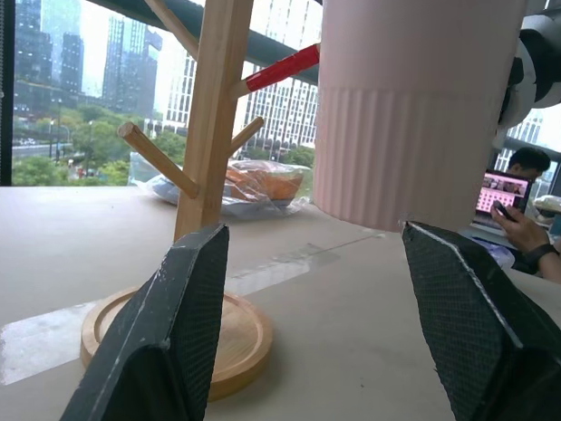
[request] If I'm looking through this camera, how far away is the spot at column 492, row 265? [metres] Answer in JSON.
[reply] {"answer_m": 0.070}
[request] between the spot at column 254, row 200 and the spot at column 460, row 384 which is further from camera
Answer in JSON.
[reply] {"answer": "spot at column 254, row 200"}
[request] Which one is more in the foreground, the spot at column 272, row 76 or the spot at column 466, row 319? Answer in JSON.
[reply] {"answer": "spot at column 466, row 319"}
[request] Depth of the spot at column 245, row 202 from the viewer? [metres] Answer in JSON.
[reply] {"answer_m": 0.562}
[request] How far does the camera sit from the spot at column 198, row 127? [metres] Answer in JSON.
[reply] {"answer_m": 0.213}
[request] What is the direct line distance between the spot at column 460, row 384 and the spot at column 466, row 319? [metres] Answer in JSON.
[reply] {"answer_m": 0.013}
